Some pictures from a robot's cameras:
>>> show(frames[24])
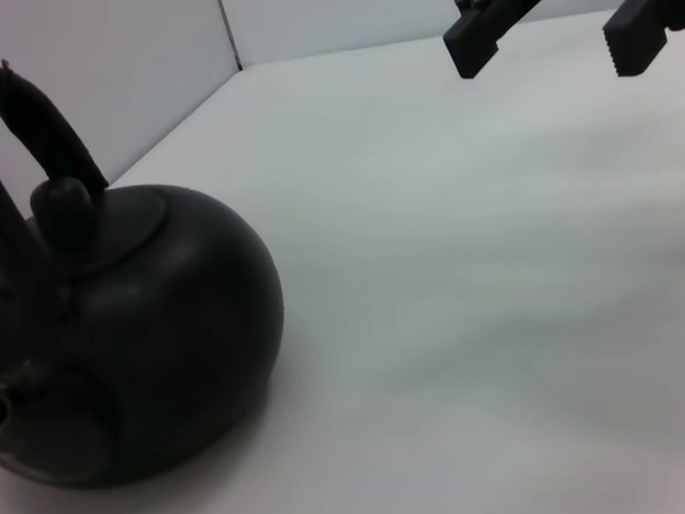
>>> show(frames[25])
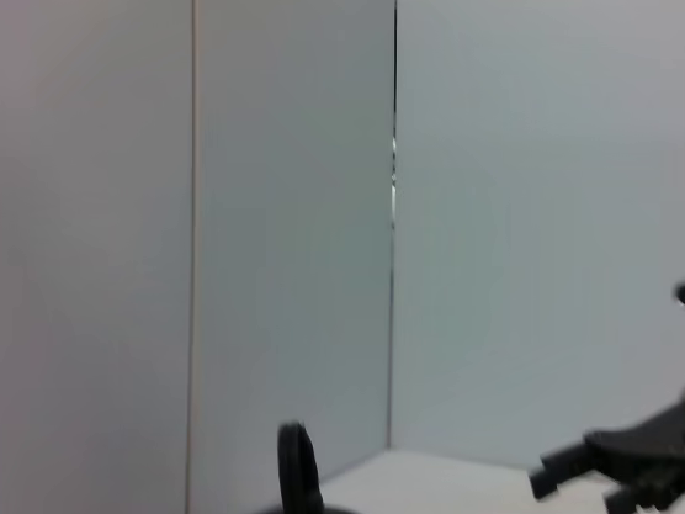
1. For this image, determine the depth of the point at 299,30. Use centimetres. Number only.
79.3
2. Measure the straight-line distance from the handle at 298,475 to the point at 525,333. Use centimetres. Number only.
51.1
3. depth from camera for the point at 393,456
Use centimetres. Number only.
98.6
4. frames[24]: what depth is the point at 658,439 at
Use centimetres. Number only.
25.0
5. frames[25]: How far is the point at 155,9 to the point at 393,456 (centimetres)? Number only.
63.5
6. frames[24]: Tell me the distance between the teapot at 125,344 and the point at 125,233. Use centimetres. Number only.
4.4
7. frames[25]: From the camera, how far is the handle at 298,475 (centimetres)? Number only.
48.1
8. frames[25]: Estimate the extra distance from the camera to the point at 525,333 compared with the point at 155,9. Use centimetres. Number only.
31.4
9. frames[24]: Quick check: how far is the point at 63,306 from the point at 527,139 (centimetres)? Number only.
31.4
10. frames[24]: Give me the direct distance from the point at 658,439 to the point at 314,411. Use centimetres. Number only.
12.5
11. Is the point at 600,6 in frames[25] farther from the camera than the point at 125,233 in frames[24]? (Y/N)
Y
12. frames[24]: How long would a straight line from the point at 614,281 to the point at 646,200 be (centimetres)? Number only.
7.0
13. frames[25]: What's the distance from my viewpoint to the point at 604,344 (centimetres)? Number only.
88.2
